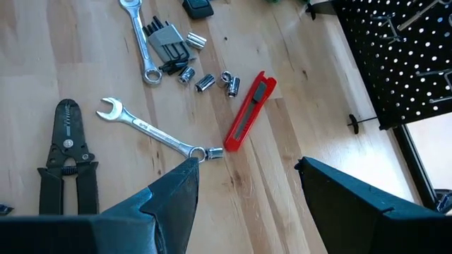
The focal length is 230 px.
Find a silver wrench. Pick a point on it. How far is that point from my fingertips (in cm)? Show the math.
Where the fingertips would meet: pixel (252, 166), depth ≈ 10.9 cm
Silver wrench: pixel (152, 130), depth ≈ 28.0 cm
Ahead = object depth − fingertip depth = 28.0 − 10.9 = 17.1 cm
Right of the fingertips ≈ -10.6 cm
Down from the fingertips ≈ -1.5 cm
Straight-line distance = √(ahead² + right² + down²) = √(17.1² + (-10.6)² + (-1.5)²) = 20.2 cm
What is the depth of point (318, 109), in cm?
41.7
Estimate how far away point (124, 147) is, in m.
0.265
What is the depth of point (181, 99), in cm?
31.0
